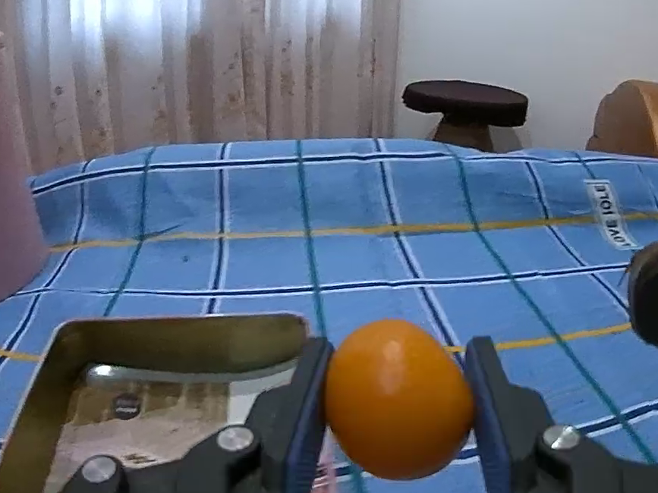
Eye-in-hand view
Between the open metal tin near (170,345) and the table near (337,201), which is at greater depth? Reply in plain English. Answer: Of the open metal tin near (170,345) and the table near (337,201), the camera is farther from the table.
how far away is the orange near (399,400) from the camera in this shot
Answer in centimeters. A rough figure will do. Reply in plain English. Answer: Judging by eye, the orange near (399,400) is 9 centimeters from the camera.
Would the orange near (399,400) make it through a 5.8 centimeters-wide passage? Answer: Yes
